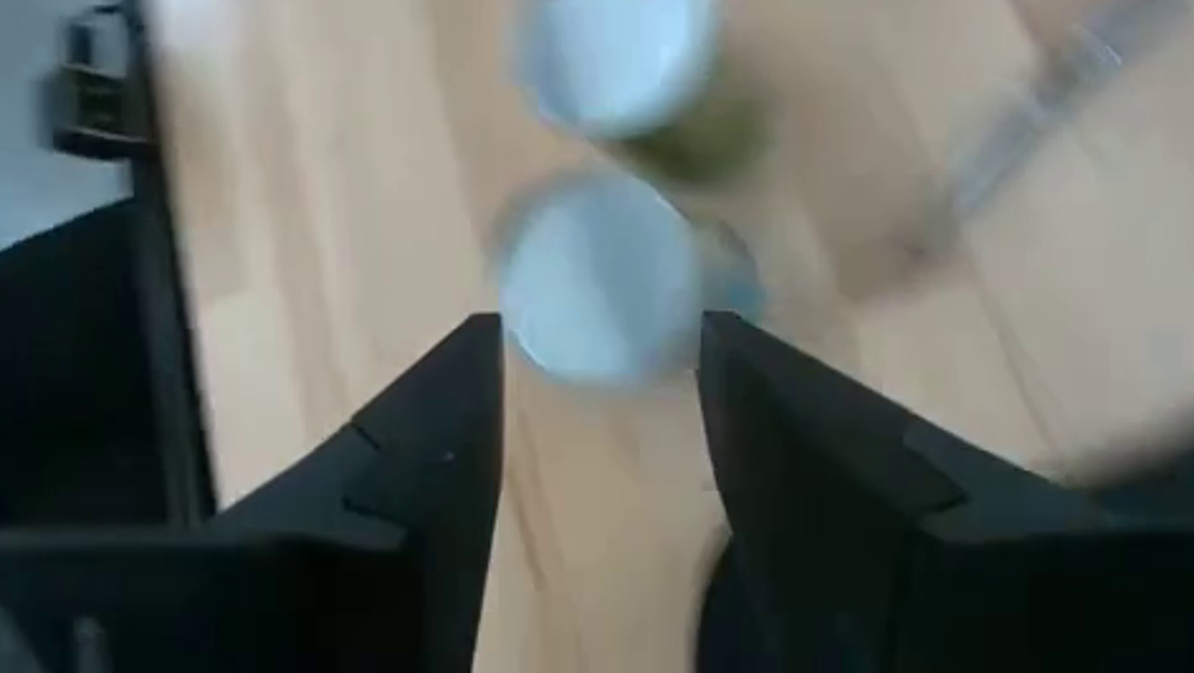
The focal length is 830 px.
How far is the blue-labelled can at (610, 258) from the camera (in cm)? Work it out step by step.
Actual span ≈ 6.9 cm
Edge pixels: (569, 175), (670, 376)
Span in the image = √((670 − 569)² + (376 − 175)²) = 225 px
Depth = focal length × actual span ÷ span in the image = 830 × 6.9 ÷ 225 = 25.5 cm
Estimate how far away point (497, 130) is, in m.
0.388
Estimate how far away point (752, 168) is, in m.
0.331
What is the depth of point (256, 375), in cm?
43.3
